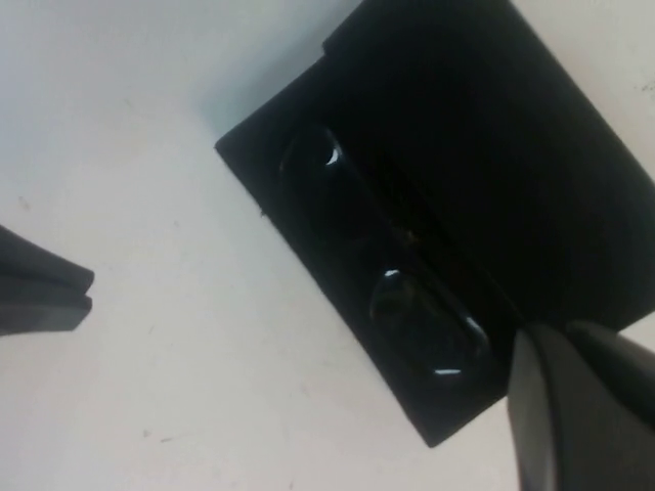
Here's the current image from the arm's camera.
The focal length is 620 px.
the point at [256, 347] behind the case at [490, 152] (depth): 2 inches.
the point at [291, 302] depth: 12 inches.
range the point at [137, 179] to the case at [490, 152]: 7 inches.
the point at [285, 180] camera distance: 11 inches.
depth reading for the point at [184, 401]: 13 inches.
